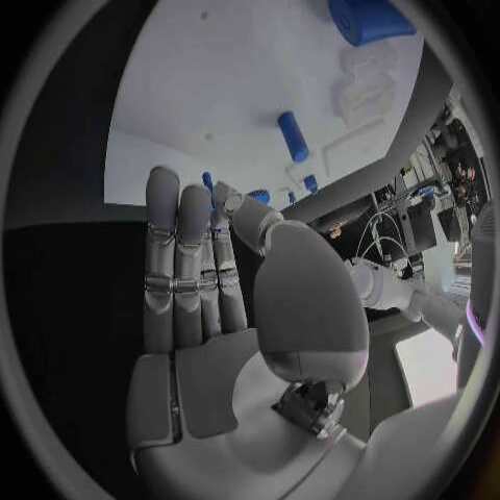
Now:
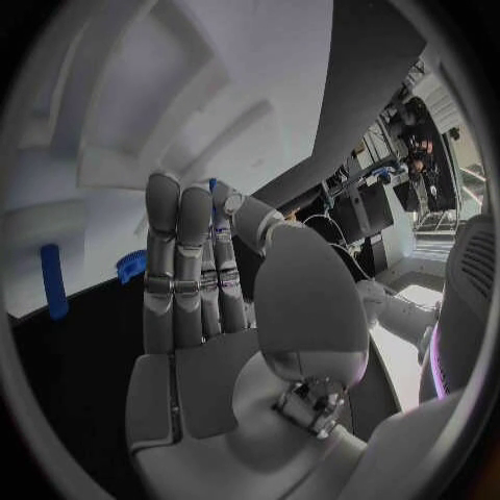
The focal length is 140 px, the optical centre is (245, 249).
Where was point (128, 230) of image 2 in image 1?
[289, 160]
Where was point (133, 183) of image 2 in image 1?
[329, 126]
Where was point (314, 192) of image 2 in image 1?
[363, 204]
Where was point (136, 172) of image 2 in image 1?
[335, 121]
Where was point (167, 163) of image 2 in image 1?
[344, 126]
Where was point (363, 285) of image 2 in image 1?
[412, 279]
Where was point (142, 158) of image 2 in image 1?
[342, 117]
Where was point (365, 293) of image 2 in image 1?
[414, 284]
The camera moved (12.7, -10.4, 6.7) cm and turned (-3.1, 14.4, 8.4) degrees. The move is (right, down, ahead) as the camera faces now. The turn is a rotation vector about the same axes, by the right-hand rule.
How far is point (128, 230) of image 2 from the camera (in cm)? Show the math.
Same point in image 1: (289, 160)
Lens distortion: too large to triangulate
Estimated depth ≈ 12.0 cm
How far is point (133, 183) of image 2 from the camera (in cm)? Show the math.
Same point in image 1: (329, 126)
Lens distortion: too large to triangulate
Estimated depth ≈ 7.5 cm
